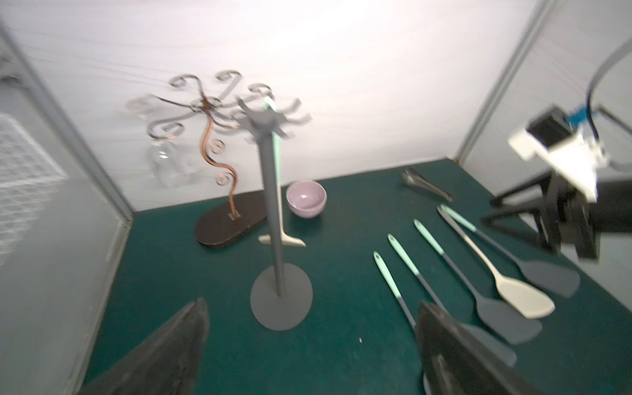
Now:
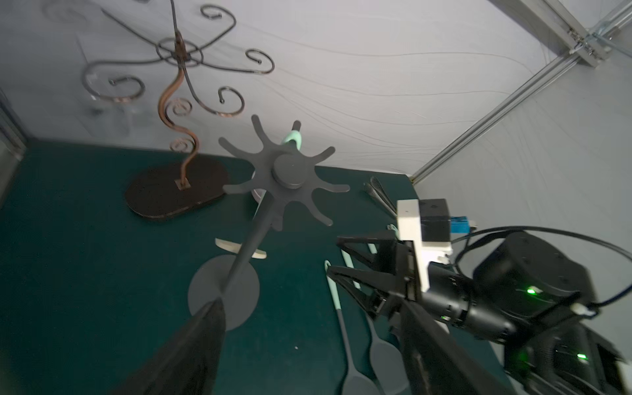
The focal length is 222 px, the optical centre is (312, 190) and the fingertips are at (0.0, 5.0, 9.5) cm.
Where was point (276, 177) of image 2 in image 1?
[253, 123]
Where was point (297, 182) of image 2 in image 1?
[267, 118]
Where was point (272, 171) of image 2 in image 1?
[250, 120]
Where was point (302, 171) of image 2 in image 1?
[272, 113]
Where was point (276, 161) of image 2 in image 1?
[252, 115]
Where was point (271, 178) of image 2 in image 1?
[251, 126]
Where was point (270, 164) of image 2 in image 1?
[249, 117]
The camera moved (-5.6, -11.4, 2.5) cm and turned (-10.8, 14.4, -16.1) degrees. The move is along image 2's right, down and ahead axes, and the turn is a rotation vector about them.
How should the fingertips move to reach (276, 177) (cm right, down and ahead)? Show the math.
Match in image 1: (253, 123)
Lens distortion: small
Without the rotation = (253, 123) rotated by (10.8, -14.4, 16.1) degrees = (212, 39)
Shift in y = 39 - 177 = -138 px
Pixels from centre = 39 - 190 = -151 px
Depth = (focal length · move down - pixels from centre · move ahead) / shift = (222 · (-11.4) - (-151) · 2.5) / (-138) = (-2530.8 - (-377.5)) / (-138) = -2153.3 / (-138) = 15.6 cm
Right of the camera = (x - centre x) · depth / focal length = (276 - 312) · 15.6 / 222 = -2.5 cm
Down from the camera = (y - centre y) · depth / focal length = (177 - 190) · 15.6 / 222 = -0.9 cm
From the fingertips = (right, down, depth) - fingertips = (-2.5, -0.9, 15.6) - (0.0, 5.0, 9.5) = (-2.5, -5.9, 6.1) cm
Is that point where the fingertips would close? no
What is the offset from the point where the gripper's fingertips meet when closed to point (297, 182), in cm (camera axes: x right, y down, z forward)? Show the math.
Match in image 1: (267, 118)
Lens distortion: small
Without the rotation = (267, 118) rotated by (10.8, -14.4, 16.1) degrees = (231, 40)
Shift in y = 40 - 182 = -142 px
Pixels from centre = 40 - 190 = -150 px
Depth = (focal length · move down - pixels from centre · move ahead) / shift = (222 · (-11.4) - (-150) · 2.5) / (-142) = (-2530.8 - (-375)) / (-142) = -2155.8 / (-142) = 15.2 cm
Right of the camera = (x - centre x) · depth / focal length = (297 - 312) · 15.2 / 222 = -1.0 cm
Down from the camera = (y - centre y) · depth / focal length = (182 - 190) · 15.2 / 222 = -0.5 cm
From the fingertips = (right, down, depth) - fingertips = (-1.0, -0.5, 15.2) - (0.0, 5.0, 9.5) = (-1.0, -5.5, 5.7) cm
Is that point where the fingertips would close? no
